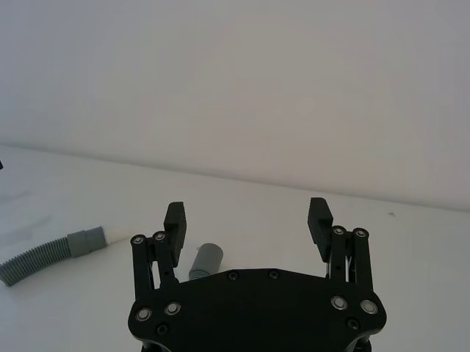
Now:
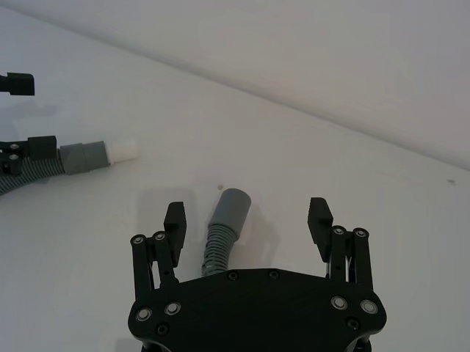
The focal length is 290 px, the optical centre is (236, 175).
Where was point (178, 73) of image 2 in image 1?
[158, 173]
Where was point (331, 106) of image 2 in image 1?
[281, 178]
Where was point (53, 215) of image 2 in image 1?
[62, 289]
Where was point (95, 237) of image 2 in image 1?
[97, 301]
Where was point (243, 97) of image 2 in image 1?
[211, 183]
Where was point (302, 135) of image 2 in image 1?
[261, 203]
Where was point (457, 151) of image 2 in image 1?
[385, 195]
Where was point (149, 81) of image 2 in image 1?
[135, 182]
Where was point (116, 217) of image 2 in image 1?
[114, 283]
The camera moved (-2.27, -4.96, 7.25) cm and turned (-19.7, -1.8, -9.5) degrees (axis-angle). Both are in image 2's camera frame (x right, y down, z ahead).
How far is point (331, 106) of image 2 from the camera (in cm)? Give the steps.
Same point in image 1: (281, 178)
Lens distortion: small
Without the rotation = (281, 178) rotated by (19.7, 1.8, 9.5) degrees = (301, 84)
Disparity in x = 301 − 331 = -30 px
Pixels from centre = 301 − 236 = 65 px
Depth = (focal length × move right − pixels from centre × move ahead) / disparity = (290 × (-2.27) − 65 × 7.25) / (-30) = (-658.3 − 471.25) / (-30) = -1129.55 / (-30) = 37.7 cm
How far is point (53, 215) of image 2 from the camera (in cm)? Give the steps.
Same point in image 1: (62, 289)
Lens distortion: small
Without the rotation = (62, 289) rotated by (19.7, 1.8, 9.5) degrees = (76, 157)
Disparity in y = 157 − 215 = -58 px
Pixels from centre = 157 − 175 = -18 px
Depth = (focal length × move down − pixels from centre × move ahead) / disparity = (290 × (-4.96) − (-18) × 7.25) / (-58) = (-1438.4 − (-130.5)) / (-58) = -1307.9 / (-58) = 22.6 cm
